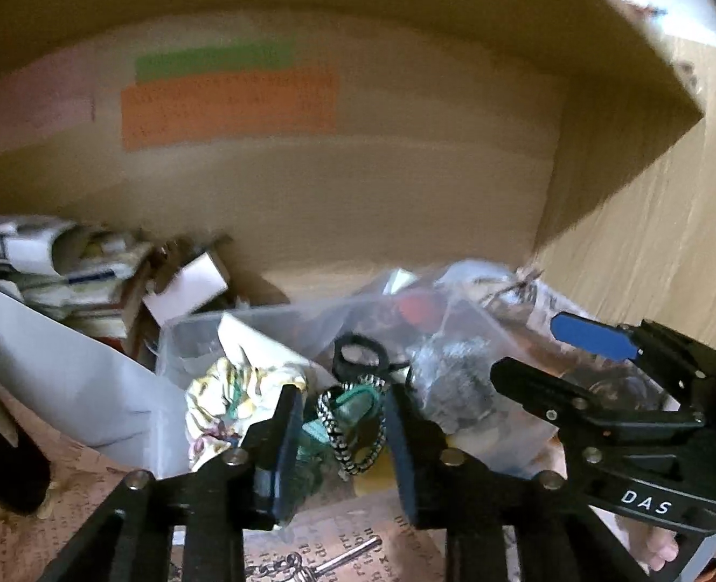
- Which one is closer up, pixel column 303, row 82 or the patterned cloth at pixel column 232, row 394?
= patterned cloth at pixel column 232, row 394
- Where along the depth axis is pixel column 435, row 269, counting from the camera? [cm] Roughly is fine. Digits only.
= 42
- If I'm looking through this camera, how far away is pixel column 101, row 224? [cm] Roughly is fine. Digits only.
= 25
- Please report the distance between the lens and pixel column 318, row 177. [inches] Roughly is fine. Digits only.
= 12
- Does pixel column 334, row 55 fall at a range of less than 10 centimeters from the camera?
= No
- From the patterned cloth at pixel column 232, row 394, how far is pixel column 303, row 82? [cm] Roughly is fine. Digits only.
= 26
